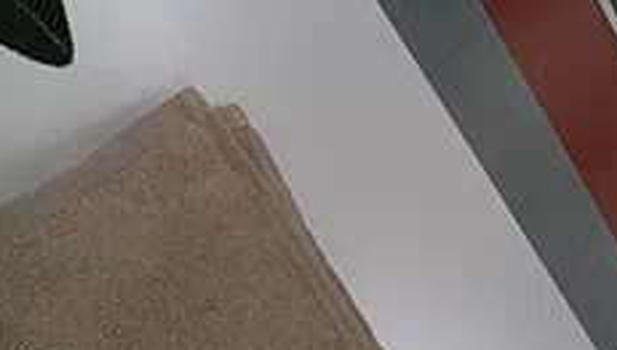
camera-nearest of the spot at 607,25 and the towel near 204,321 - The towel near 204,321.
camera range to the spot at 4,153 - 10.0 in.
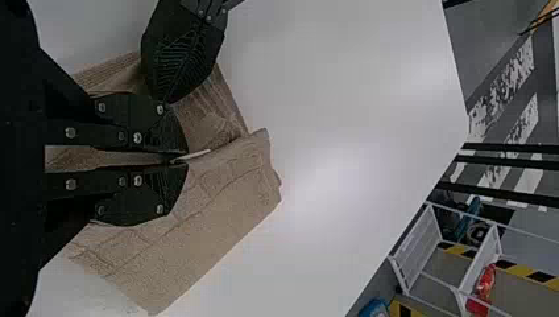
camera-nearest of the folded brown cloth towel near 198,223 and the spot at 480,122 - The folded brown cloth towel near 198,223.
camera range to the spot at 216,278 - 13.2 in.
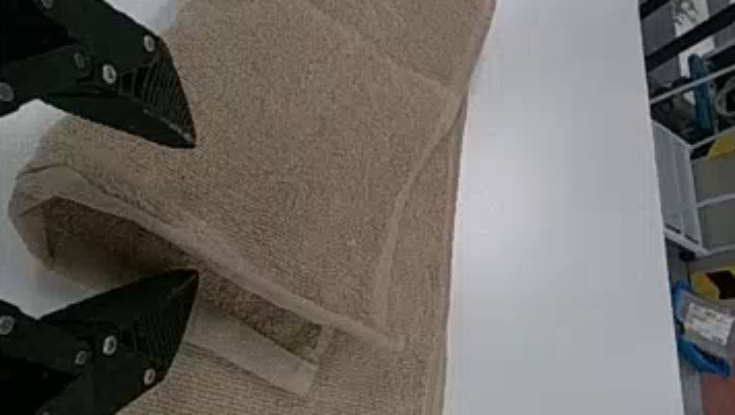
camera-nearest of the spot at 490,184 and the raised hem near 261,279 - The raised hem near 261,279.
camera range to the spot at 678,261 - 74.5 in.
